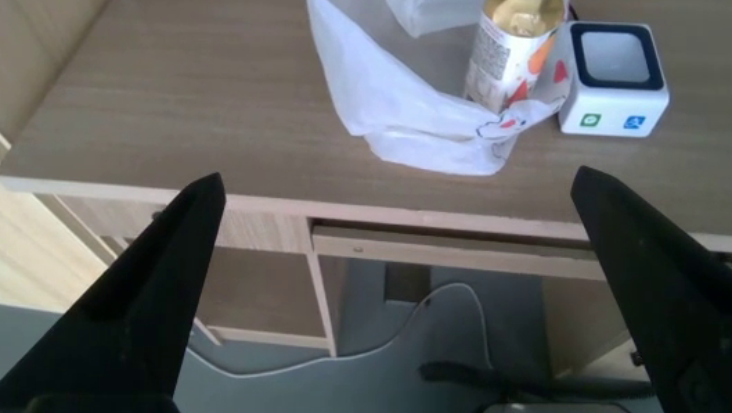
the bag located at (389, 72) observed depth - 38.0 cm.
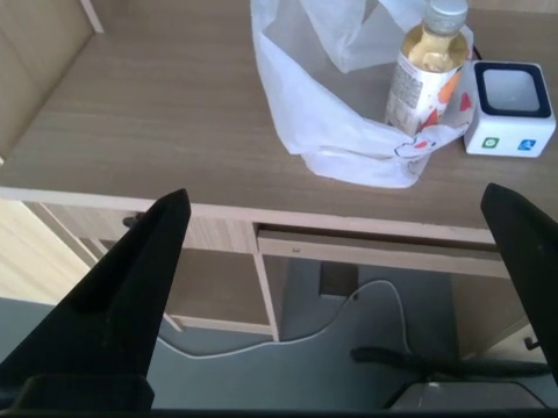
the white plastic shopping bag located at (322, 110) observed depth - 38.6 cm.
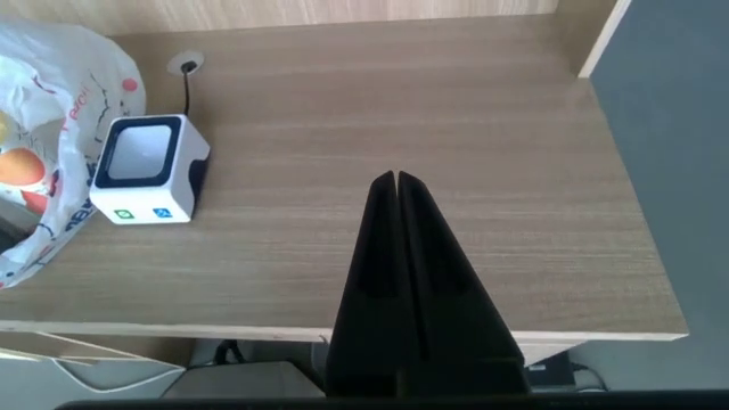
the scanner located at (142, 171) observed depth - 40.2 cm.
